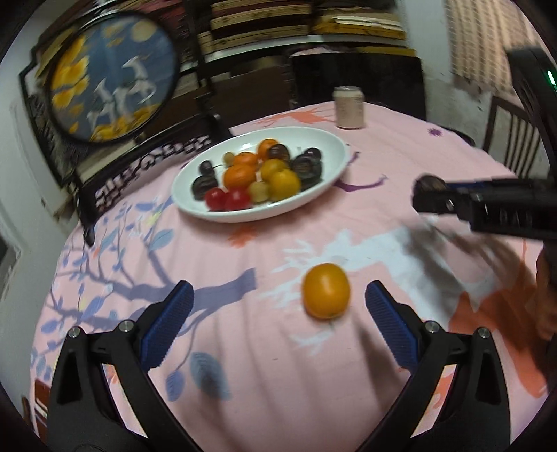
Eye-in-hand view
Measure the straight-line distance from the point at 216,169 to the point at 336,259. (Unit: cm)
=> 25.5 cm.
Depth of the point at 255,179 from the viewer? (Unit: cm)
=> 26.0 cm.
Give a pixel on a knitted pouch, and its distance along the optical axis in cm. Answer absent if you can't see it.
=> absent
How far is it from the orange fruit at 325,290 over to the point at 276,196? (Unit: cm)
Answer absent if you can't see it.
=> 12.2 cm.
